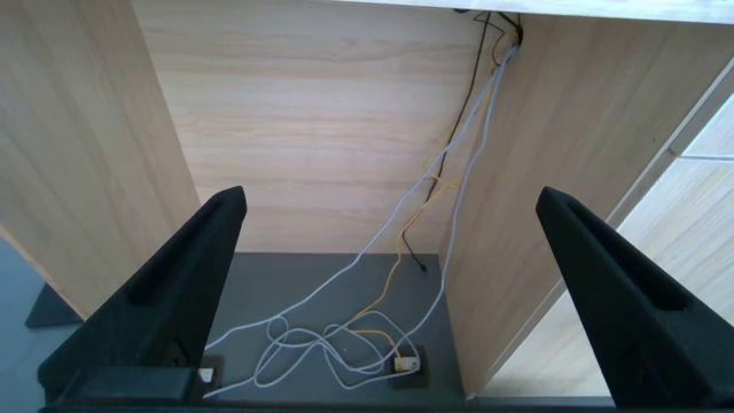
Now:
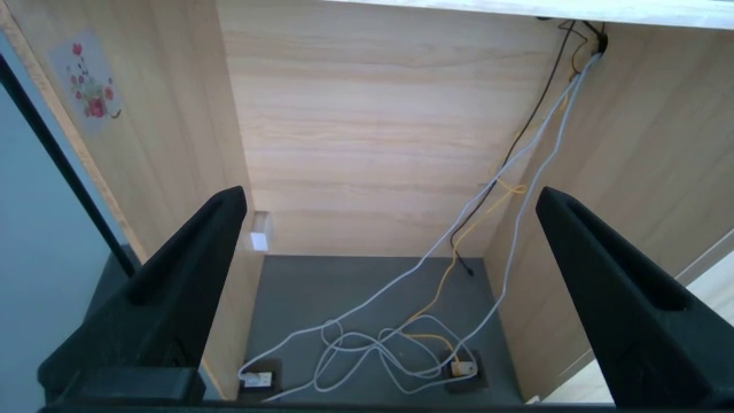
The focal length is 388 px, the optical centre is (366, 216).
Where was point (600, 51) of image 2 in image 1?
[518, 43]
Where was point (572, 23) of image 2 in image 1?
[488, 15]
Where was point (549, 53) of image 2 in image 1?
[471, 46]
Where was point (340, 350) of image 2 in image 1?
[283, 346]
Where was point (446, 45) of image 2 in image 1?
[366, 39]
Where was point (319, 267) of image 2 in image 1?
[270, 264]
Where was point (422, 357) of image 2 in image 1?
[366, 352]
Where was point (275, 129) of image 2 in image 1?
[209, 124]
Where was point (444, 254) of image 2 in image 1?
[397, 250]
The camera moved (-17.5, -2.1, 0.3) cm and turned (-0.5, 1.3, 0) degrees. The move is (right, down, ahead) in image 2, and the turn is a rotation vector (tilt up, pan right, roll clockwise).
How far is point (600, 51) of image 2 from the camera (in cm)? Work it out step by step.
Match in image 1: (518, 43)
Lens distortion: small
Corrected for the turn = (518, 43) rotated by (0.5, -1.3, 0) degrees = (509, 40)
Parallax in x = 509 - 600 = -91 px
Pixels from centre = 509 - 366 = 143 px
Depth = (focal length * move right - pixels from centre * move ahead) / parallax = (388 * (-17.5) - 143 * 0.3) / (-91) = (-6790 - 42.9) / (-91) = -6832.9 / (-91) = 75.1 cm
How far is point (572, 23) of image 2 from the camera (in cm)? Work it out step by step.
Match in image 1: (488, 15)
Lens distortion: small
Corrected for the turn = (488, 15) rotated by (0.5, -1.3, 0) degrees = (479, 12)
Parallax in x = 479 - 572 = -93 px
Pixels from centre = 479 - 366 = 113 px
Depth = (focal length * move right - pixels from centre * move ahead) / parallax = (388 * (-17.5) - 113 * 0.3) / (-93) = (-6790 - 33.9) / (-93) = -6823.9 / (-93) = 73.4 cm
